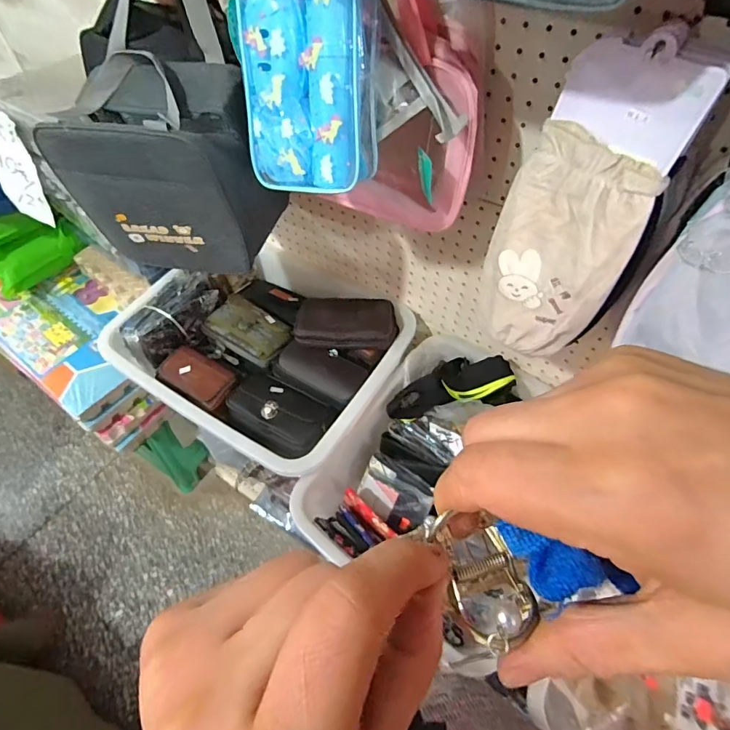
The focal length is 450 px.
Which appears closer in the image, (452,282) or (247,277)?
(452,282)

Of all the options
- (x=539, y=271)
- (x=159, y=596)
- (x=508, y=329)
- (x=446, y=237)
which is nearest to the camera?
(x=539, y=271)

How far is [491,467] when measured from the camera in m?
0.133

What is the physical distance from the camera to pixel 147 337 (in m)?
0.823

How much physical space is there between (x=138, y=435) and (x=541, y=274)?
0.919 m

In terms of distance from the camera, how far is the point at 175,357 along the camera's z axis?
0.838 meters

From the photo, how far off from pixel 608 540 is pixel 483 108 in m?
0.548

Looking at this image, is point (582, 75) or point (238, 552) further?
point (238, 552)

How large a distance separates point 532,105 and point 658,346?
0.989 ft

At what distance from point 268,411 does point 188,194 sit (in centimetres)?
37.5

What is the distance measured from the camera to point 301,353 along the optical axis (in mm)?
840

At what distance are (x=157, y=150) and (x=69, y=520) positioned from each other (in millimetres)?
1365

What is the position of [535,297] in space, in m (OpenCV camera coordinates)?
(0.195, -0.079, 0.521)

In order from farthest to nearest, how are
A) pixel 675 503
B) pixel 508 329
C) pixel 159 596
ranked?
1. pixel 159 596
2. pixel 508 329
3. pixel 675 503

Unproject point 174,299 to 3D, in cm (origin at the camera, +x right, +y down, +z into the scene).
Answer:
(-38.5, -13.3, 87.6)

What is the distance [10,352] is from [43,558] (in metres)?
0.703

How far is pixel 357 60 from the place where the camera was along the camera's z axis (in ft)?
1.313

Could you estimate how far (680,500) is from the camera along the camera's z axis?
10.5 centimetres

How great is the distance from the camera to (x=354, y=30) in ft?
1.265

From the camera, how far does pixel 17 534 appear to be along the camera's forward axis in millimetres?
1358

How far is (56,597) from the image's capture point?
4.086 feet

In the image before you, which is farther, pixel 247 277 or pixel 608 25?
pixel 247 277

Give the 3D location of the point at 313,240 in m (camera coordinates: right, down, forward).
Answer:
(-0.108, -0.256, 0.894)
